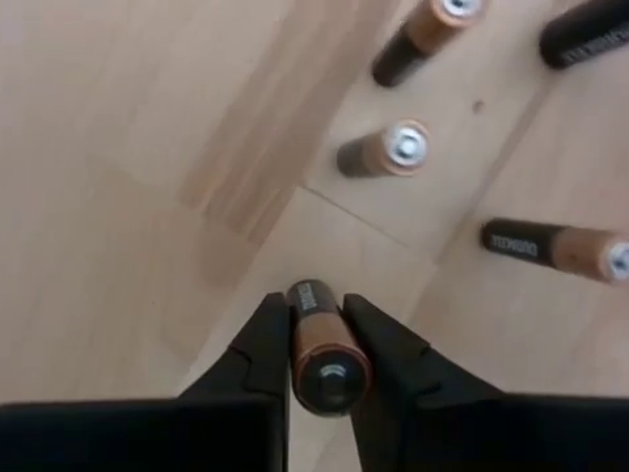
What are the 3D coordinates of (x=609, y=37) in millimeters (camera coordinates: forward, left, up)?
(96, -63, 42)

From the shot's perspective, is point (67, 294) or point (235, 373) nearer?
point (235, 373)

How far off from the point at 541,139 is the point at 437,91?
31mm

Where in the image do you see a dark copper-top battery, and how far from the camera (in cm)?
(316,344), 7.3 cm

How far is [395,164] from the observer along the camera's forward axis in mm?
73

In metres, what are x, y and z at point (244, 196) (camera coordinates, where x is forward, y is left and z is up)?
(0.110, 0.018, 0.010)

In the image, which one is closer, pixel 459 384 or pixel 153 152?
pixel 459 384

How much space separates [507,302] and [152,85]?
11.1 centimetres

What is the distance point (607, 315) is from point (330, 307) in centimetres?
8.5

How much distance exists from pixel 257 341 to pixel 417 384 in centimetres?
2.9

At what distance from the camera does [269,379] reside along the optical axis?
0.06 meters

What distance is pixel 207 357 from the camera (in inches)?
4.46

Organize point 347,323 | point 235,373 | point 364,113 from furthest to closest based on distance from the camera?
1. point 364,113
2. point 347,323
3. point 235,373

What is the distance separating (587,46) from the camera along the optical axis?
102mm

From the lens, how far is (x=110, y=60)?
4.02 inches

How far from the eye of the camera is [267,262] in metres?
0.11

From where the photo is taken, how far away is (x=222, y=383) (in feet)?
0.20

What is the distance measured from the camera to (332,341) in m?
0.07
